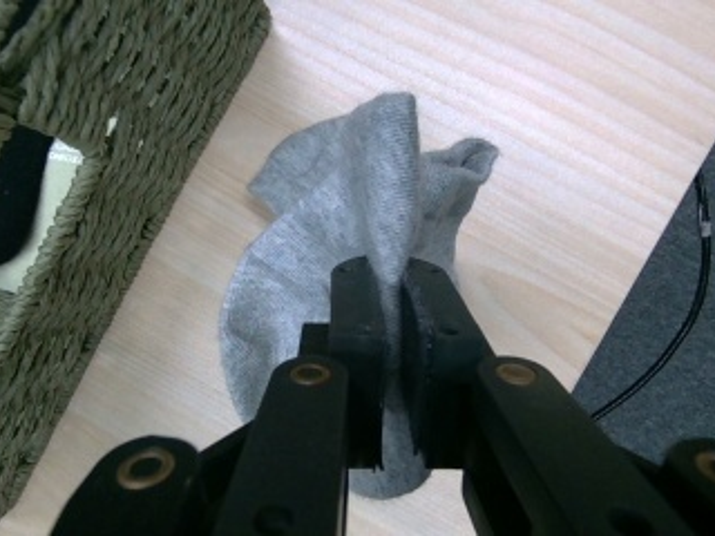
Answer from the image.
The grey sock seen at [349, 244] vs the woven green basket seen at [3, 135], which is nearer the lens?
The woven green basket

The surface at [50, 280] vs the surface at [711, 25], which is nearer the lens?
The surface at [50, 280]

The surface at [544, 30] vs the surface at [649, 264], which is nearer the lens?
The surface at [544, 30]

